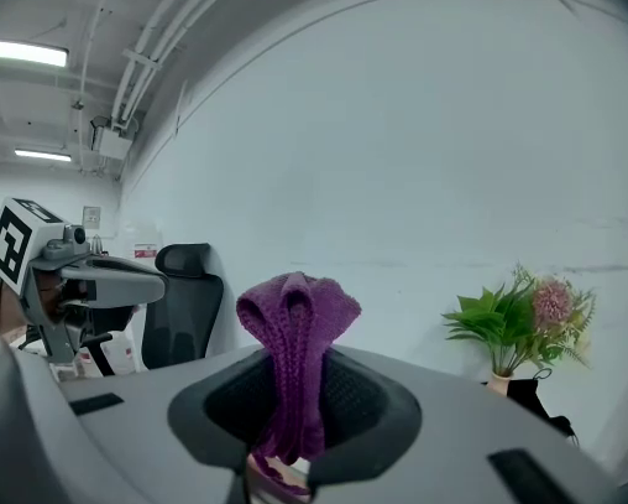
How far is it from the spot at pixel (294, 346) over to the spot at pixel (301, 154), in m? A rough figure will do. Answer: Just about 0.61 metres.
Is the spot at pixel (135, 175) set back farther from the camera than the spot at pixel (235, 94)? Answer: Yep
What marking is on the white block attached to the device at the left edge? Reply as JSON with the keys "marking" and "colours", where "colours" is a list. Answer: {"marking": "square fiducial marker pattern", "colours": ["black", "white"]}
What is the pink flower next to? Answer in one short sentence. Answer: The pink flower is next to green leaves.
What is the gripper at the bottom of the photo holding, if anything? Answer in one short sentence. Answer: It is holding a piece of purple fabric.
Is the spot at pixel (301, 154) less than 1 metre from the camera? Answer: Yep
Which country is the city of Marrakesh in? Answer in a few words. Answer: Morocco
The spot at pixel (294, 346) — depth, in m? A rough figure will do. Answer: Close to 0.09 metres.
